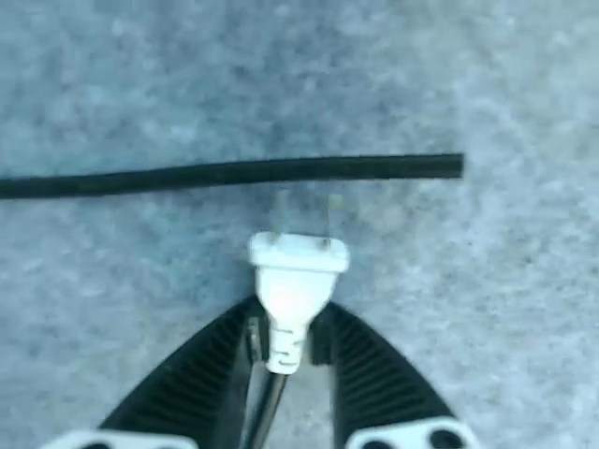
Please tell me the depth of point (381, 315) as seen from the camera.
136 mm
What's the depth to point (551, 275)?
129 mm
whether point (306, 400) is farther from the viewer than point (277, 357)
(yes/no)
yes
